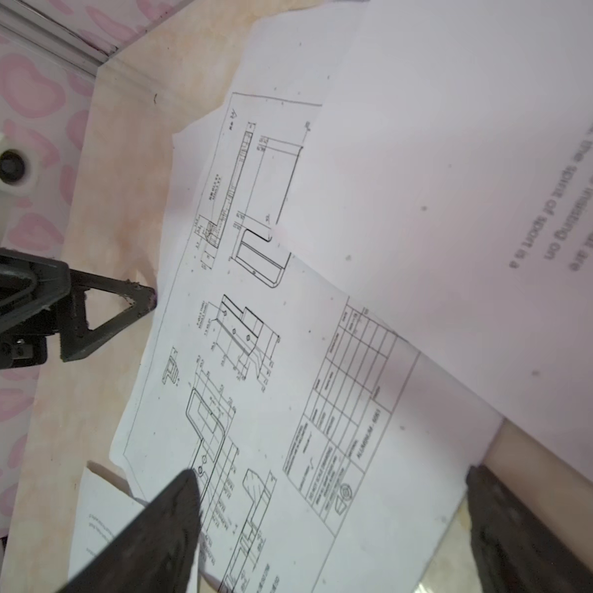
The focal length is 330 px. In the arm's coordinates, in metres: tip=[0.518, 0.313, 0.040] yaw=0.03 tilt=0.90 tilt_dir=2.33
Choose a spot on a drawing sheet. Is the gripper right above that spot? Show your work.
Drawing sheet: at (330, 437)
Spot straight below the gripper: (380, 463)
Offset right in the image ≈ -0.022 m
Offset up in the image ≈ 0.006 m
Image right, in the arm's axes = (cos(yaw), sin(yaw)) = (cos(0.03), sin(0.03)) = (1.000, 0.030)
Image up, in the arm's axes = (-sin(yaw), cos(yaw)) = (-0.030, 1.000)
Move = offset right × image right + offset up × image up = -0.022 × (1.000, 0.030) + 0.006 × (-0.030, 1.000) = (-0.022, 0.005) m
New position = tip + move = (0.518, 0.313) + (-0.022, 0.005) = (0.496, 0.318) m
Distance to move = √((-0.022)² + 0.005²) = 0.023 m
Lined up (within 0.02 m)? 0.023 ≥ 0.02, so no
